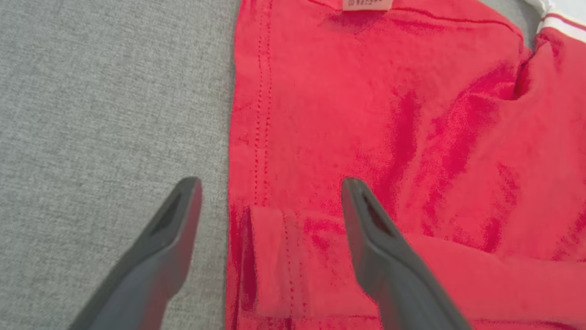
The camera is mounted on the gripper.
Between point (488, 233) and point (521, 63), how far is it?
[A] 275 mm
[B] 126 mm
B
Determine the distance from point (201, 74) to point (57, 85).
[A] 12 mm
[B] 128 mm
[C] 59 mm
[D] 27 mm
C
depth of point (488, 233)
[A] 106 mm
[B] 342 mm
[C] 615 mm
[D] 190 mm
D
Depth to point (521, 63), please.
[A] 1782 mm
[B] 921 mm
[C] 246 mm
[D] 476 mm
C
Compared with point (125, 47), is point (66, 299) farther from the camera?
[A] No
[B] Yes
A
Tell me if point (201, 74) is nearer to the camera than 300 mm.
[A] Yes
[B] No
A
Please give distance of point (316, 146) from point (66, 299).
[A] 118 mm
[B] 204 mm
[C] 68 mm
A
distance camera point (316, 146)
[A] 171 mm
[B] 88 mm
A
